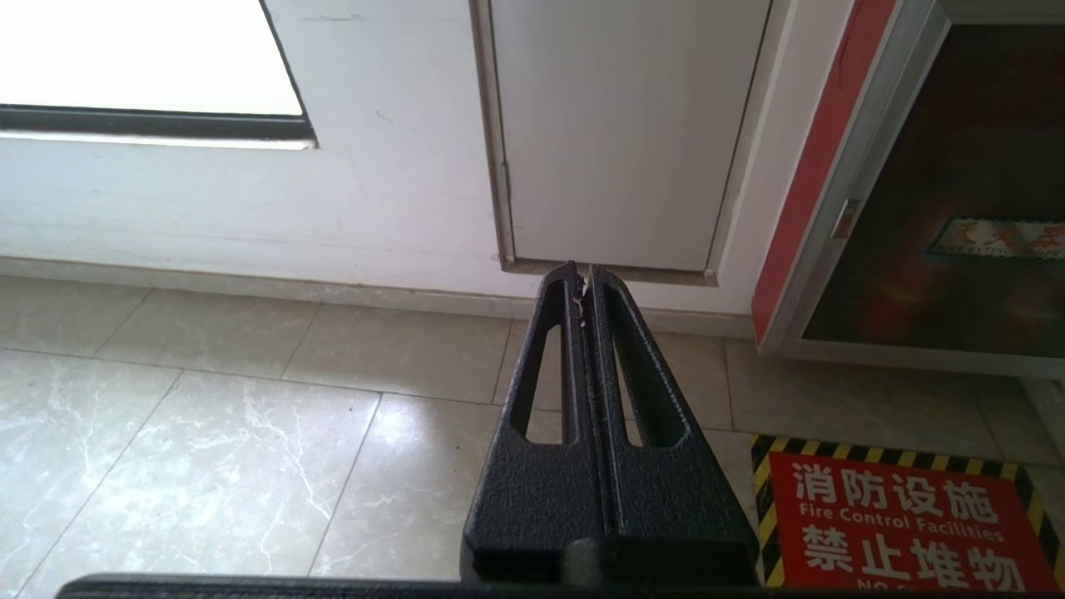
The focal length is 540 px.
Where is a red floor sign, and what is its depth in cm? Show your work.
Pixel: (885, 527)
Opposite edges: (777, 519), (1029, 524)
Apparent size = √((1029 - 777)² + (524 - 519)²) = 252 px
Actual size ≈ 50.2 cm
Distance = focal length · actual size / apparent size = 540 · 50.2 / 252 = 107.6 cm
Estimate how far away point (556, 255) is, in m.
1.419
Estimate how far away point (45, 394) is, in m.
1.478
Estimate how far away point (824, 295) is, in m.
1.092
